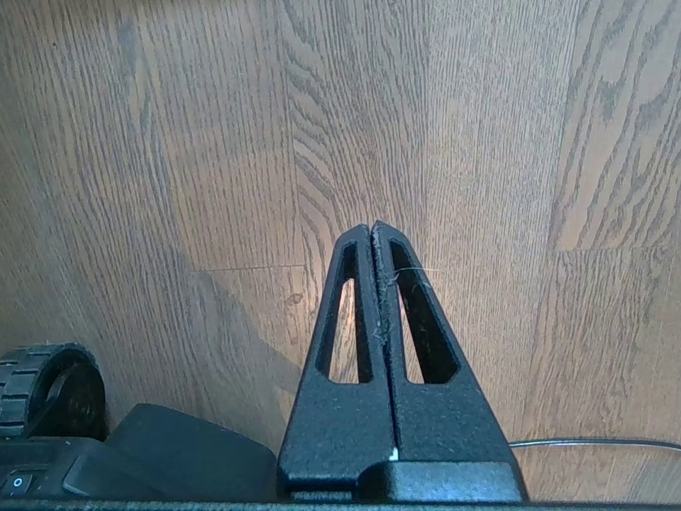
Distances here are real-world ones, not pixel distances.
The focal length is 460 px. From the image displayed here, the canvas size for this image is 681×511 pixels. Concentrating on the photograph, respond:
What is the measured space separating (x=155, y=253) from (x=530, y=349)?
16.40 inches

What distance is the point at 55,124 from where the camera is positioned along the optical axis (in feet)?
1.38

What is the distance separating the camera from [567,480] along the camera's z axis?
1.931ft

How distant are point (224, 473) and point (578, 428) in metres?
0.42

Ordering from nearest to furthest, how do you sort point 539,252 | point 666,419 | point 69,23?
1. point 69,23
2. point 539,252
3. point 666,419

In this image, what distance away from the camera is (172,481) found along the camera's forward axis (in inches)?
14.86

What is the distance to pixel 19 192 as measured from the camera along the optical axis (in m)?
0.45

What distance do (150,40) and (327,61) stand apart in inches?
6.01

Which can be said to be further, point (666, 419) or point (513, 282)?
point (666, 419)

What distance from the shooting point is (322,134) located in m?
0.42

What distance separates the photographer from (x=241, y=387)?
1.764ft

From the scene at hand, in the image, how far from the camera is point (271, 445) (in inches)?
22.56

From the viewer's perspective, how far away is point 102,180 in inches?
17.38

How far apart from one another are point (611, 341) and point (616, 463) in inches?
7.50

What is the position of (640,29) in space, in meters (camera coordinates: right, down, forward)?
(0.250, -0.189, 0.384)

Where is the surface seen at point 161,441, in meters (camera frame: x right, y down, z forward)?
(-0.179, 0.185, 0.451)

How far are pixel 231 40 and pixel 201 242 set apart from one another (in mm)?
193

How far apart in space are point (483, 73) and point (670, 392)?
0.43m

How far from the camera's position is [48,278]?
0.48 meters

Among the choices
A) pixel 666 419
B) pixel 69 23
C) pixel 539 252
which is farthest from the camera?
pixel 666 419

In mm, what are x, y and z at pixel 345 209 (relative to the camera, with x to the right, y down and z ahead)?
(5, -45, 448)

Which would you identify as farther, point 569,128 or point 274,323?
point 274,323

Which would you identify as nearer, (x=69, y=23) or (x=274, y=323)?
(x=69, y=23)
